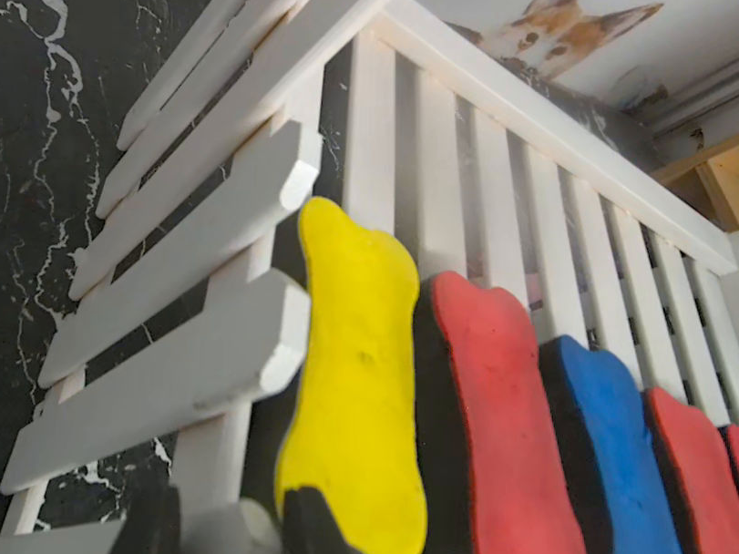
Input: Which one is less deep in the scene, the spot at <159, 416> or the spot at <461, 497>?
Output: the spot at <159, 416>
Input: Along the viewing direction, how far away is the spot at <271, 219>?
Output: 11.6 centimetres
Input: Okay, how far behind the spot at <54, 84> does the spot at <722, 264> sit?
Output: 5.7 centimetres
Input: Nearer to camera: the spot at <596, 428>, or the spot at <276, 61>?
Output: the spot at <276, 61>
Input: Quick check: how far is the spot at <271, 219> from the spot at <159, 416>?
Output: 4.1 centimetres
